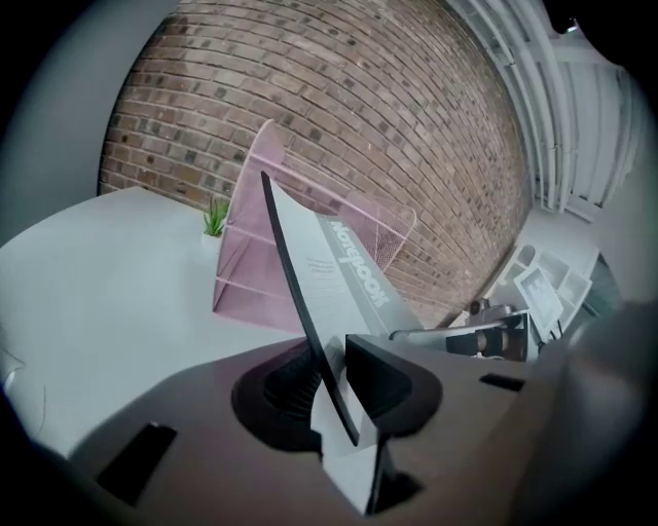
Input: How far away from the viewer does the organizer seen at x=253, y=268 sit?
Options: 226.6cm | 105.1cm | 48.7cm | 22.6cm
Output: 22.6cm
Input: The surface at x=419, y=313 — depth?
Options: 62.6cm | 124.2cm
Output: 124.2cm
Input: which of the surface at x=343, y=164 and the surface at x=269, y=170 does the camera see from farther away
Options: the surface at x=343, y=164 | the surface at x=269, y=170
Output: the surface at x=343, y=164
